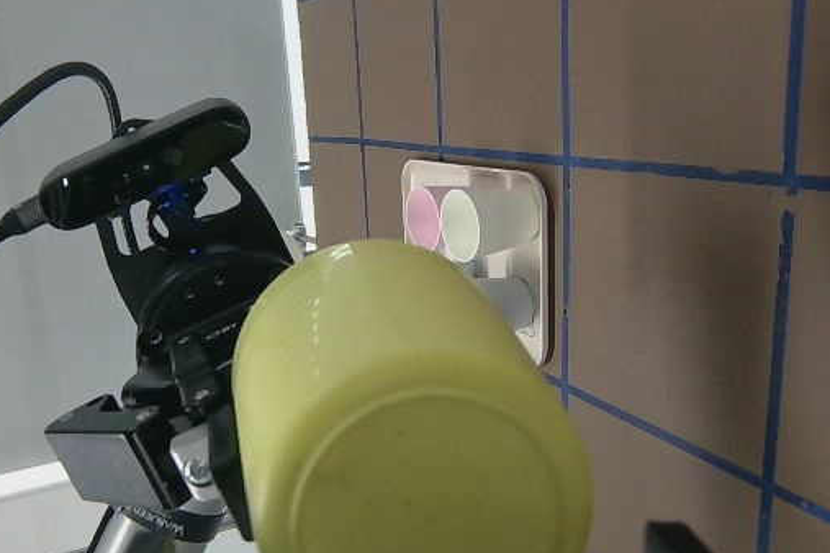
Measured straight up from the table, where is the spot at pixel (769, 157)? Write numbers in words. zero centimetres
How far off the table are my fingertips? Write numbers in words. forty-four centimetres
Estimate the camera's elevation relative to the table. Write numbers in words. fifty centimetres
